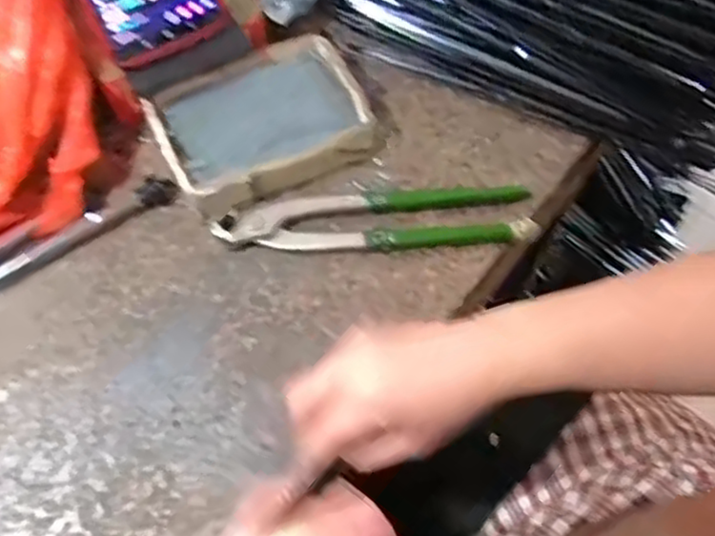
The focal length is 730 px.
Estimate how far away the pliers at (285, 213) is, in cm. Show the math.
Edges: (222, 240), (530, 218)
Real span across the view ≈ 19.7 cm
Span in the image = √((530 − 222)² + (240 − 218)²) = 309 px
Distance from the camera = focal length × real span ÷ span in the image = 730 × 19.7 ÷ 309 = 46.5 cm
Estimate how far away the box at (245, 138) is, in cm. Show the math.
Edges: (167, 165), (361, 87)
Real span across the view ≈ 13.7 cm
Span in the image = √((361 − 167)² + (165 − 87)²) = 209 px
Distance from the camera = focal length × real span ÷ span in the image = 730 × 13.7 ÷ 209 = 47.9 cm
